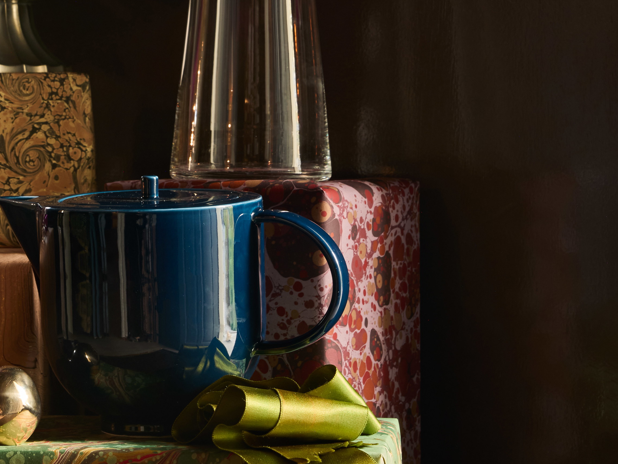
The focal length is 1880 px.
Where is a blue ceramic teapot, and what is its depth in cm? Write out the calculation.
Pixel: (154, 295)
Opposite edges: (39, 298), (347, 288)
Apparent size = √((347 - 39)² + (298 - 288)²) = 308 px
Real size ≈ 20.1 cm
Distance from the camera = focal length · real size / apparent size = 1880 · 20.1 / 308 = 122.7 cm
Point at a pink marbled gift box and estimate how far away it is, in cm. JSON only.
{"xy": [372, 296], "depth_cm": 140.8}
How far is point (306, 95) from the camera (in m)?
1.445
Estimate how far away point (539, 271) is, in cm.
149.5
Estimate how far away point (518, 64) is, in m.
1.504
